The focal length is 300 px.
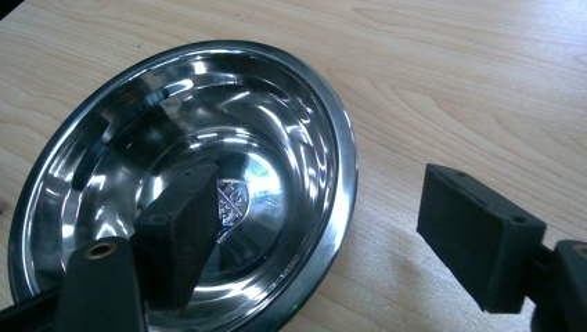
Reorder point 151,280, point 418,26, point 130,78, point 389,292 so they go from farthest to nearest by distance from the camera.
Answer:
point 418,26
point 130,78
point 389,292
point 151,280

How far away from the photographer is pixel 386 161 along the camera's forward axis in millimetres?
149

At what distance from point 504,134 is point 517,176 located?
0.072 feet

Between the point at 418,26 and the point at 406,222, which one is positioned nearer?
the point at 406,222

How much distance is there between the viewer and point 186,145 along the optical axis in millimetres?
162

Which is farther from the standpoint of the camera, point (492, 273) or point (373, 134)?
point (373, 134)

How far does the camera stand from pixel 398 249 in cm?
12.9

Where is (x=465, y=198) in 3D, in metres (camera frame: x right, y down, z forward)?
(0.044, 0.008, 0.076)

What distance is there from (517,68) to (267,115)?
134mm

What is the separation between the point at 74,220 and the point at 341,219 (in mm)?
117

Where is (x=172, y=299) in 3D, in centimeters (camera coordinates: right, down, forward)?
(-2.8, 3.1, 6.9)

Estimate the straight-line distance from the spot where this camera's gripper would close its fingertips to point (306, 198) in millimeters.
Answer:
27

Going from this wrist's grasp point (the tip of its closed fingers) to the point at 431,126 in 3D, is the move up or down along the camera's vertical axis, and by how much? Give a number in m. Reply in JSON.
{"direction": "up", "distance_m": 0.026}

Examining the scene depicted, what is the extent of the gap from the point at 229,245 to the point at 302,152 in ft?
0.184

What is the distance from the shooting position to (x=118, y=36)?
9.44 inches

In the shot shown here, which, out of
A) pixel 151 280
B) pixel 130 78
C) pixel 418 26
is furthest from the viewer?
pixel 418 26

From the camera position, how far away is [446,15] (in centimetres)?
18.4

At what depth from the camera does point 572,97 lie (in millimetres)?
145

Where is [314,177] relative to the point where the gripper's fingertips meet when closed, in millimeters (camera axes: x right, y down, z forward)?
(1, -1, 20)

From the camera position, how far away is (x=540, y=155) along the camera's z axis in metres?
0.136

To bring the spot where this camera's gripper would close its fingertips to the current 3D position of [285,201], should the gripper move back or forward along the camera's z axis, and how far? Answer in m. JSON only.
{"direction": "forward", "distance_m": 0.033}

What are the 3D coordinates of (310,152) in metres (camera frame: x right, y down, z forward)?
(0.008, -0.006, 0.132)

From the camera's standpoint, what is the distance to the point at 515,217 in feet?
0.216

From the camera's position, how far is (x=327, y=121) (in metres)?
0.109

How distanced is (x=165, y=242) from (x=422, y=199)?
7.7 cm

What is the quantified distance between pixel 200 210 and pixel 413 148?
0.110 m
